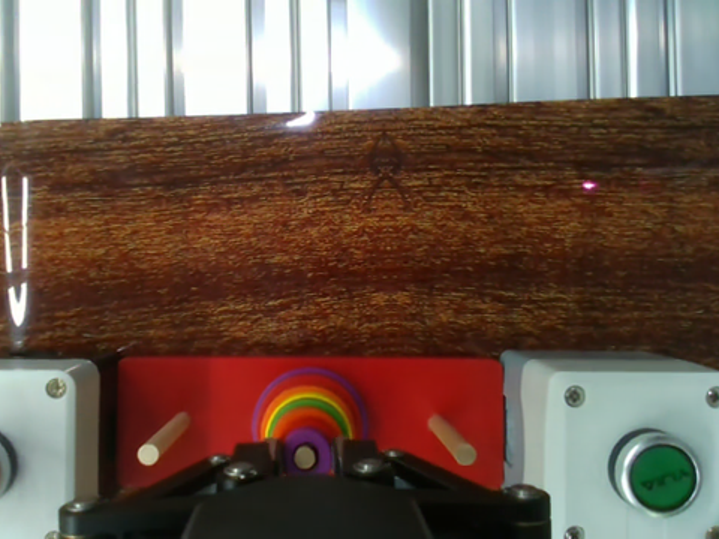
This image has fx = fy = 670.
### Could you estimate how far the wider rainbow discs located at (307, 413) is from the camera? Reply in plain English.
Relative to the camera, the wider rainbow discs located at (307, 413) sit at a depth of 0.271 m.

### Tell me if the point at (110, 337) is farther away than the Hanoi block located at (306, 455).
yes

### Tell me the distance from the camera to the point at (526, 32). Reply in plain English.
The camera is separated from the point at (526, 32) by 0.335 m.

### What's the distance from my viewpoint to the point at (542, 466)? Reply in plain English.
As far as I can tell, the point at (542, 466) is 0.264 m from the camera.

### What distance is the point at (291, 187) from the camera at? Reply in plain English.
The distance between the lens and the point at (291, 187) is 0.326 m.

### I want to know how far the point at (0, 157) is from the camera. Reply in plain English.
As far as I can tell, the point at (0, 157) is 0.317 m from the camera.

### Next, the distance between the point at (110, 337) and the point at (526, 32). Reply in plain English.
The distance from the point at (110, 337) to the point at (526, 32) is 0.250 m.

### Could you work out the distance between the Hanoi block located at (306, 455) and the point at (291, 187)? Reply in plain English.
Between the Hanoi block located at (306, 455) and the point at (291, 187), the distance is 0.131 m.

